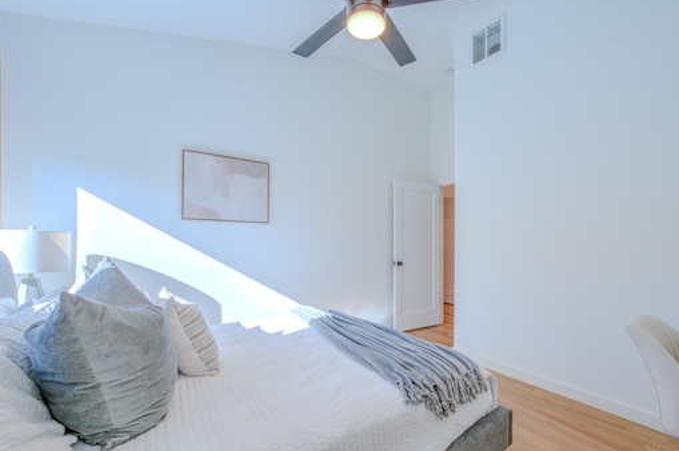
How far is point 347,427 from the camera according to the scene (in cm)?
110

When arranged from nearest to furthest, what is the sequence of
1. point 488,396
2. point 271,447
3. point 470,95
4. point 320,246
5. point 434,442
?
1. point 271,447
2. point 434,442
3. point 488,396
4. point 470,95
5. point 320,246

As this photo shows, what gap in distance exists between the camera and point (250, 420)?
1.12 m

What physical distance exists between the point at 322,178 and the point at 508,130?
1.96 meters

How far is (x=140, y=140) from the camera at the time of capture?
3.04m

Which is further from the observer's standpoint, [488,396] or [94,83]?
[94,83]

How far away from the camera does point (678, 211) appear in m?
1.89

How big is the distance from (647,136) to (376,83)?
9.63 feet

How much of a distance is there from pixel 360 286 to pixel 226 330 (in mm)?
2065

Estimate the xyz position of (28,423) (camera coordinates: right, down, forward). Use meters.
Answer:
(-0.79, 0.51, 0.89)

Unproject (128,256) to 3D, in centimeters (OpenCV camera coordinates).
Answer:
(-175, 28, 294)

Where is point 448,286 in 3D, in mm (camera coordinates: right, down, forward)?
(2122, 1180, 6218)

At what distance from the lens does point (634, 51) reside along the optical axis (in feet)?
6.91

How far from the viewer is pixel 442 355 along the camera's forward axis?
60.5 inches

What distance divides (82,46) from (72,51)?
0.27ft

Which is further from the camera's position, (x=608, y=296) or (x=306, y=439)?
(x=608, y=296)

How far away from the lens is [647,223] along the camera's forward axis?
2.01 metres

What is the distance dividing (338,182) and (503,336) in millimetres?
2375

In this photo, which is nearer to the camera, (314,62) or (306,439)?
(306,439)

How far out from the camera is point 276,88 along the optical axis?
3626mm

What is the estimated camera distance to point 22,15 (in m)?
2.74

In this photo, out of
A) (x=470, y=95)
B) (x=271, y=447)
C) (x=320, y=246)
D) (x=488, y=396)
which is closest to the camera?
(x=271, y=447)

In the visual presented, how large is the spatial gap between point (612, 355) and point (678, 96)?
1.68m
